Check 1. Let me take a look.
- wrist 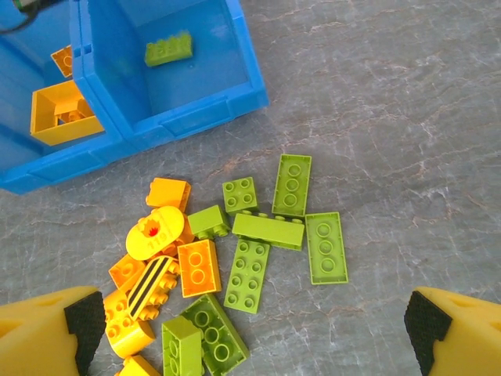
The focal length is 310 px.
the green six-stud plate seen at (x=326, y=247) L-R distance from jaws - 6.7 cm to the right
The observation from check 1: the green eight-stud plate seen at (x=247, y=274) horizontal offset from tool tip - 0.7 cm to the left
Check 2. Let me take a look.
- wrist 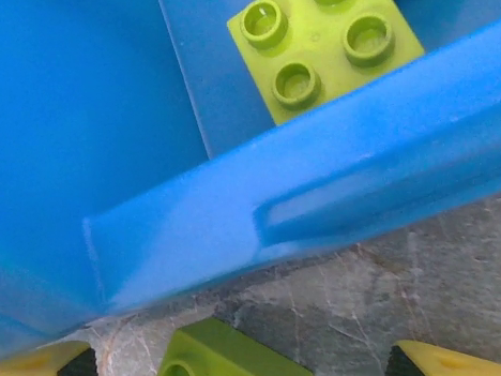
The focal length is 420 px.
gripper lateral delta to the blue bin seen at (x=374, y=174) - 1.5 cm to the right
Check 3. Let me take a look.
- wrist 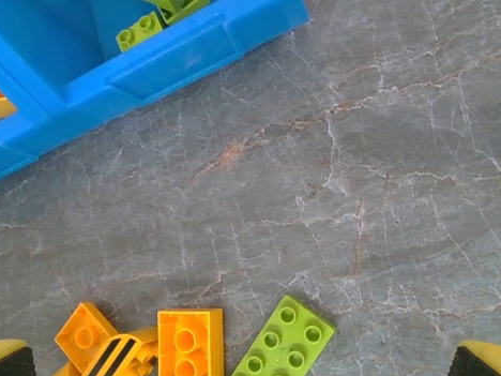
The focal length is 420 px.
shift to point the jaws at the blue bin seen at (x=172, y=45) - 3.5 cm to the left; 5.1 cm up
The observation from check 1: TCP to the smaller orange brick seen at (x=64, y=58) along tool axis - 36.8 cm
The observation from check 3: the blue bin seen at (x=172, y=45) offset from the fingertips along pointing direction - 16.3 cm
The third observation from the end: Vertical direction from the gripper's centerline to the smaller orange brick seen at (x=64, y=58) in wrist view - up
